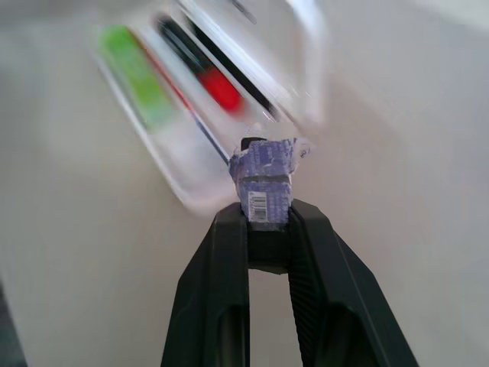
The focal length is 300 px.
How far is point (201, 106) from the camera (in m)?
0.231
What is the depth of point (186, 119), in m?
0.229
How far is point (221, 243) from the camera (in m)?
0.068
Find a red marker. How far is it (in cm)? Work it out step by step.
Pixel: (211, 78)
Edge pixels: (191, 71), (206, 57)
Span in the image = sqrt((206 - 191)^2 + (71 - 57)^2) = 21 px
Real span: about 1.7 cm
Depth = focal length * real span / span in the image = 300 * 1.7 / 21 = 24.3 cm
